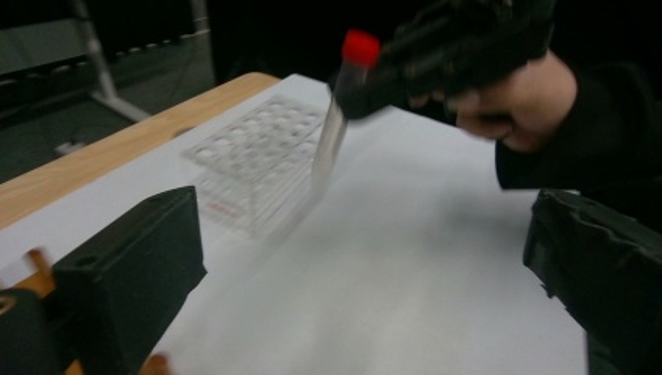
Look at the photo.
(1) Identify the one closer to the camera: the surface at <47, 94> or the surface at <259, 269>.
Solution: the surface at <259, 269>
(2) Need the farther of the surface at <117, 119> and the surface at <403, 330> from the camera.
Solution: the surface at <117, 119>
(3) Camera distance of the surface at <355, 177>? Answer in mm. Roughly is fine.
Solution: 431 millimetres
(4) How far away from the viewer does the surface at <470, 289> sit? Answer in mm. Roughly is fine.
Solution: 317 millimetres
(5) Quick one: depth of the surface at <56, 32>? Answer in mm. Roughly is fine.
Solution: 1385 millimetres
